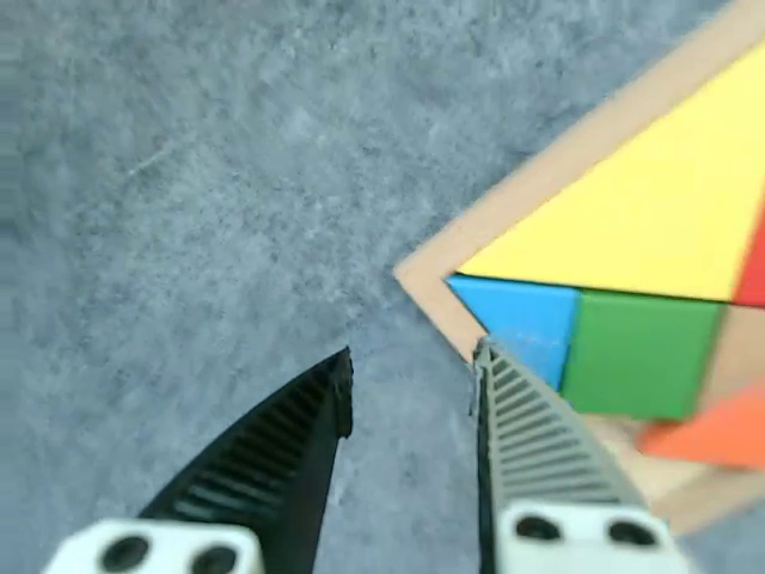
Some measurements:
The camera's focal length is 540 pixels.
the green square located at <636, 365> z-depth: 14.4 centimetres
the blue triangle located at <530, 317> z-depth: 14.3 centimetres
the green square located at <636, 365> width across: 3.5 centimetres
